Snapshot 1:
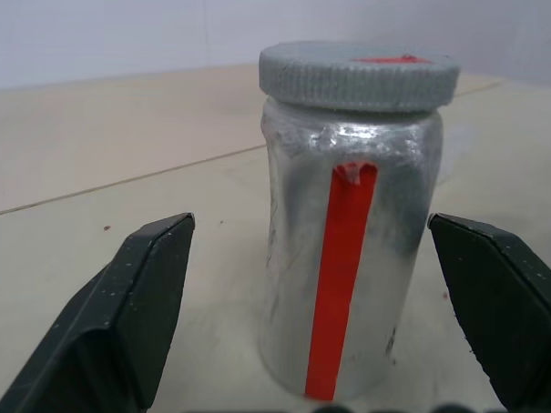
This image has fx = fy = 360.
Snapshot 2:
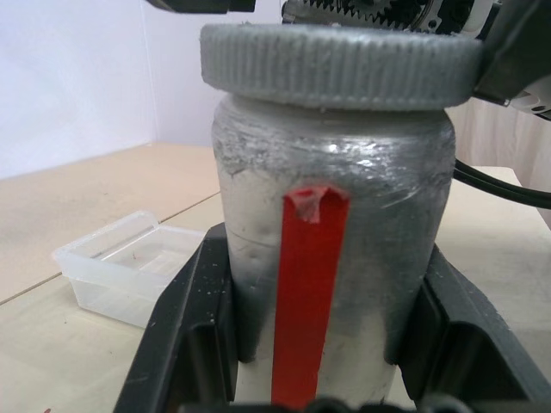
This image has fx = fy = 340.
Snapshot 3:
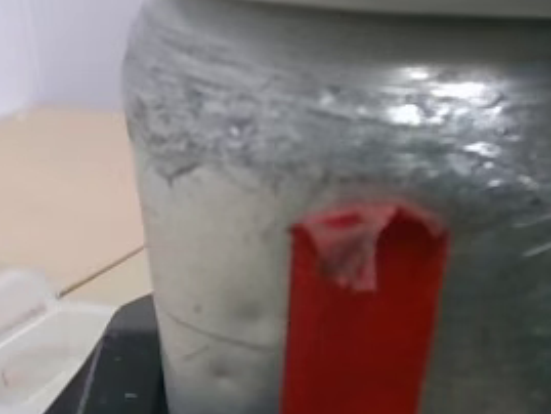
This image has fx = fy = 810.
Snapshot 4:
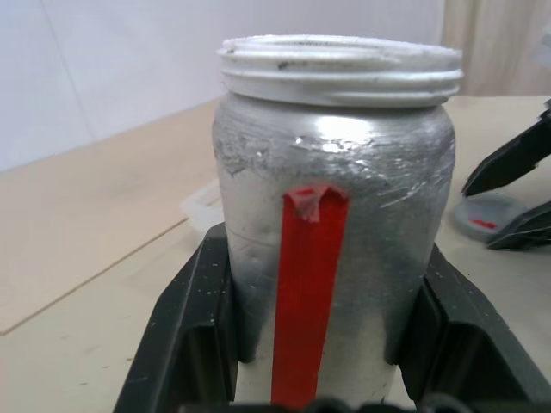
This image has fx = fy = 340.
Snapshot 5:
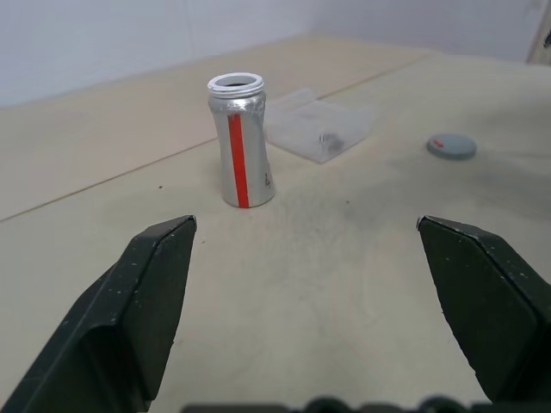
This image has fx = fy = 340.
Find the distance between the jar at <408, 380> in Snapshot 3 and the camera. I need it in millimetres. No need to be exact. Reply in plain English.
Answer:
The camera is separated from the jar at <408, 380> in Snapshot 3 by 55 millimetres.
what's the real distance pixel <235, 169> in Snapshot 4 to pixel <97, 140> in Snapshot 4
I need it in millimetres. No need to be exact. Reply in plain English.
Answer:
Between pixel <235, 169> in Snapshot 4 and pixel <97, 140> in Snapshot 4, the distance is 648 millimetres.
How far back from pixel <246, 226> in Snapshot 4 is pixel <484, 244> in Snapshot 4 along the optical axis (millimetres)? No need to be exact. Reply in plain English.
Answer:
Pixel <484, 244> in Snapshot 4 sits deeper in the scene than pixel <246, 226> in Snapshot 4, by 168 millimetres.
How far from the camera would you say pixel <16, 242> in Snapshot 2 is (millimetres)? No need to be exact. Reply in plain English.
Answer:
From the lens, pixel <16, 242> in Snapshot 2 is about 331 millimetres away.
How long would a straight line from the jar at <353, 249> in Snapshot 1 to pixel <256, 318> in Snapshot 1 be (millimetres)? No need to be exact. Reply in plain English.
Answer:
Between the jar at <353, 249> in Snapshot 1 and pixel <256, 318> in Snapshot 1, the distance is 74 millimetres.
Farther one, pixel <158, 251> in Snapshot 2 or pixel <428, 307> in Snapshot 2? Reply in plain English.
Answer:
Between pixel <158, 251> in Snapshot 2 and pixel <428, 307> in Snapshot 2, the one lying at greater depth is pixel <158, 251> in Snapshot 2.
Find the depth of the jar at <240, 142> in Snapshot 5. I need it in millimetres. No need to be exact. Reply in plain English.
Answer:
The jar at <240, 142> in Snapshot 5 appears at a camera distance of 268 millimetres.
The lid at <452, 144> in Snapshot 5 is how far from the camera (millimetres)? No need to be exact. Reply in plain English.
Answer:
As far as I can tell, the lid at <452, 144> in Snapshot 5 is 363 millimetres from the camera.
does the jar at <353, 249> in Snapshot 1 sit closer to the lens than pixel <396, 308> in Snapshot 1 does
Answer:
yes
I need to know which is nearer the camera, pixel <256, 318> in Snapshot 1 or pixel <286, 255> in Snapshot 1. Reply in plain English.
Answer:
In the comparison between pixel <256, 318> in Snapshot 1 and pixel <286, 255> in Snapshot 1, the closer to the camera is pixel <286, 255> in Snapshot 1.
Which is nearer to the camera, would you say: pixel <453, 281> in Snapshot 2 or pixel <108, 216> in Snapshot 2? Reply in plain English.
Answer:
Comparing how far pixel <453, 281> in Snapshot 2 and pixel <108, 216> in Snapshot 2 are from the camera, the nearer is pixel <453, 281> in Snapshot 2.
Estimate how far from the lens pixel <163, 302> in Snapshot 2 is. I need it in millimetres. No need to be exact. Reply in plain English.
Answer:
The camera depth at pixel <163, 302> in Snapshot 2 is 64 millimetres.
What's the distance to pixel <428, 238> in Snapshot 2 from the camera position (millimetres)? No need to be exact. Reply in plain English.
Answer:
Pixel <428, 238> in Snapshot 2 is at a depth of 62 millimetres.
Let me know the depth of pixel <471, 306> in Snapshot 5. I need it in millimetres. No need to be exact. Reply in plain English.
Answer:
Pixel <471, 306> in Snapshot 5 is at a depth of 77 millimetres.
